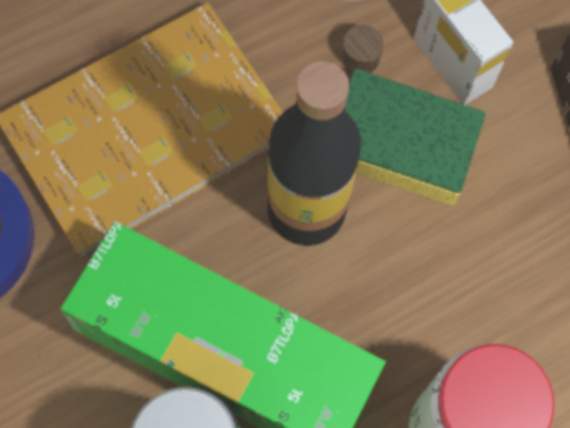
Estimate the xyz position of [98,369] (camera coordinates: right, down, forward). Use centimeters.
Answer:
(-13.2, 11.0, 86.7)

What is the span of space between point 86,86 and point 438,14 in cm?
27.2

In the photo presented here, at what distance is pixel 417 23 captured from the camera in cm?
95.6

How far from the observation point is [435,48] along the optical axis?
0.921m

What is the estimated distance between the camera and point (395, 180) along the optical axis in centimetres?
90.0

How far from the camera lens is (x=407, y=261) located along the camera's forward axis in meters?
0.895

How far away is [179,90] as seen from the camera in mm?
917

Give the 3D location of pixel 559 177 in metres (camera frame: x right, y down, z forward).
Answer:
(0.214, -0.028, 0.919)

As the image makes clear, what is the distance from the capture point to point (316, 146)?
0.735 meters

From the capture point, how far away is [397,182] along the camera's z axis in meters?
0.902

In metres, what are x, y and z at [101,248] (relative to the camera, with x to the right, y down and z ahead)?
(-0.124, 0.023, 0.824)

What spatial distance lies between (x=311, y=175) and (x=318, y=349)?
12.4cm

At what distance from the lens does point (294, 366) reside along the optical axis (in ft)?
2.631

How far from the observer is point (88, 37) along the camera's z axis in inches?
37.22
